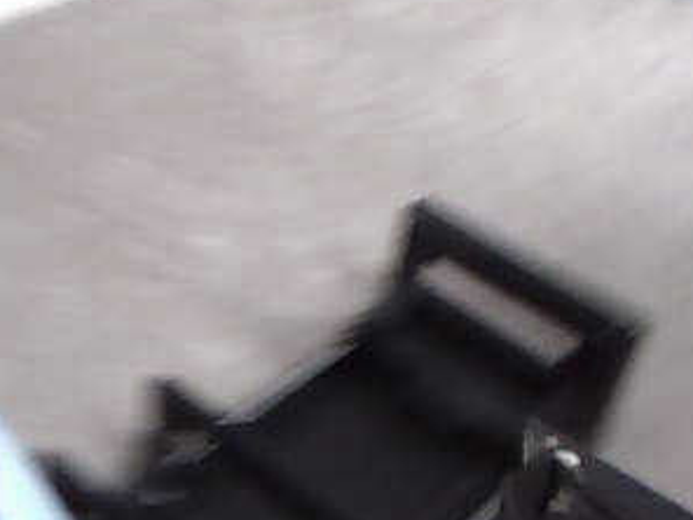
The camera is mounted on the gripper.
**Camera-wise, the spot at pixel (x=422, y=76) or the spot at pixel (x=567, y=263), which is closer?**
The spot at pixel (x=567, y=263) is nearer the lens.

**closest to cam between the spot at pixel (x=8, y=256) and the spot at pixel (x=488, y=486)?**
Going with the spot at pixel (x=488, y=486).

**Compute the norm of the vector from the spot at pixel (x=422, y=76) to the spot at pixel (x=394, y=415). Report lengths in inches. Round it.**
Around 13 inches.

**Has the spot at pixel (x=394, y=415) got more than 8 inches of space between it and the camera?**
yes

**Tell me how far into the scene the spot at pixel (x=57, y=162) sits, measured from the camera. Report lengths in inches. Round it.**
About 24 inches from the camera.

**How far into the scene is the spot at pixel (x=237, y=167), counting from the camera in inches? Round it.**
25 inches from the camera.

**Estimate the true distance between the spot at pixel (x=57, y=162) and the spot at pixel (x=237, y=167). Report lengths in inches. Round it.**
It comes to 4 inches.

